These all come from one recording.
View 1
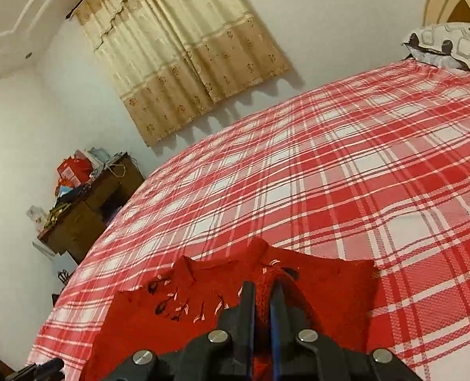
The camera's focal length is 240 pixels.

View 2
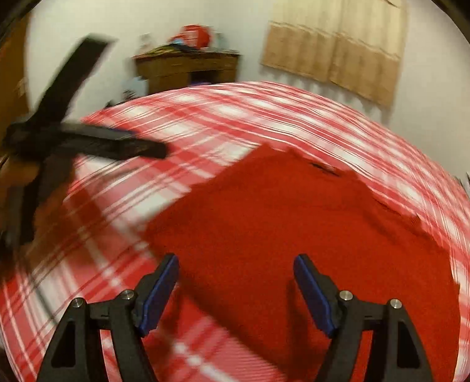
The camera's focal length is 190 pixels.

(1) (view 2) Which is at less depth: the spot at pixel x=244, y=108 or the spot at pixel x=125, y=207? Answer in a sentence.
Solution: That's the spot at pixel x=125, y=207.
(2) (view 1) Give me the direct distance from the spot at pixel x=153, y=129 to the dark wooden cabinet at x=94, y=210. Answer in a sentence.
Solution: The distance is about 35.8 inches.
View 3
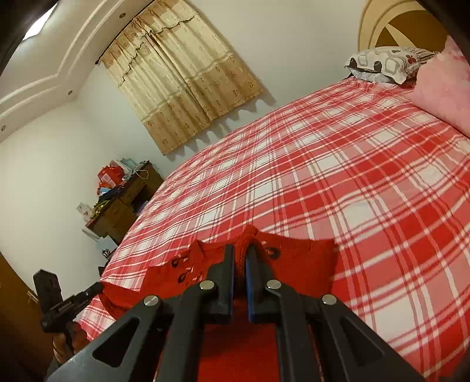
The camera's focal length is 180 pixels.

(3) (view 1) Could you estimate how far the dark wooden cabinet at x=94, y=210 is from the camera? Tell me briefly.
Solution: Estimated at 70.8 inches.
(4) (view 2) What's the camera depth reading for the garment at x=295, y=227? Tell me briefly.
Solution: About 6.1 inches from the camera.
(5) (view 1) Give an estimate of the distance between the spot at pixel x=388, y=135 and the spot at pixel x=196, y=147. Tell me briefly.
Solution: Close to 36.1 inches.
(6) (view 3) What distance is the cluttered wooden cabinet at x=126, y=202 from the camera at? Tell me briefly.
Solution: 69.8 inches or so.
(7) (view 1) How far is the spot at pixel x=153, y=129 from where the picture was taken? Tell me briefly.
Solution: 84.7 inches from the camera.
